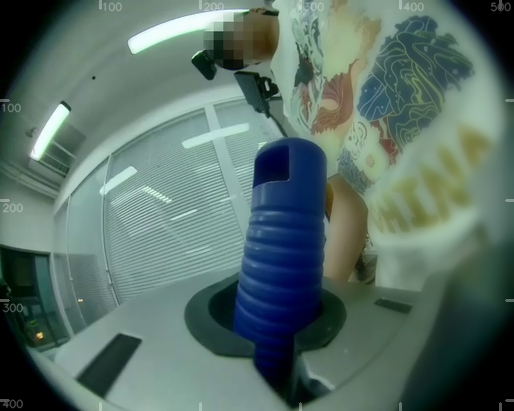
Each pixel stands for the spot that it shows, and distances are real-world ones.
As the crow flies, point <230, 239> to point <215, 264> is 19cm.
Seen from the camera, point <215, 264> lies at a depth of 68cm.
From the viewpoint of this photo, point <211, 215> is 75cm away.
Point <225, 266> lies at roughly 68cm from the camera.
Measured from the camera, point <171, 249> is 68cm away.
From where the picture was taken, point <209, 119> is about 97cm away.
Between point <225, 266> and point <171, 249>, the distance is 39cm.
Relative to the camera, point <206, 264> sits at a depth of 68cm.
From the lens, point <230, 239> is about 72cm away.
